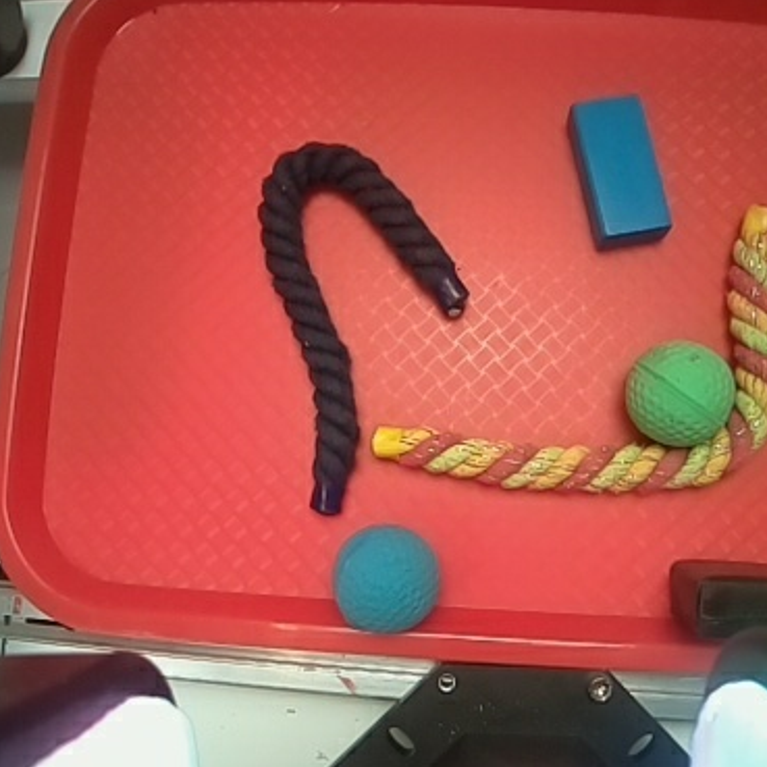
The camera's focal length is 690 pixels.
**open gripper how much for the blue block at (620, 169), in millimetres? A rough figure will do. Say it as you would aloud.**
Thirty-two millimetres

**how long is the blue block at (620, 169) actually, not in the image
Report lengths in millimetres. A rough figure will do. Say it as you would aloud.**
Sixty-five millimetres

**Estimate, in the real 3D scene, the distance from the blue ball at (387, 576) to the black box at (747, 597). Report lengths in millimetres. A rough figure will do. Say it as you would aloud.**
One hundred twenty-nine millimetres

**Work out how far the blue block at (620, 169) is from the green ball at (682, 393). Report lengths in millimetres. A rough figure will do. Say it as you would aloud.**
One hundred four millimetres

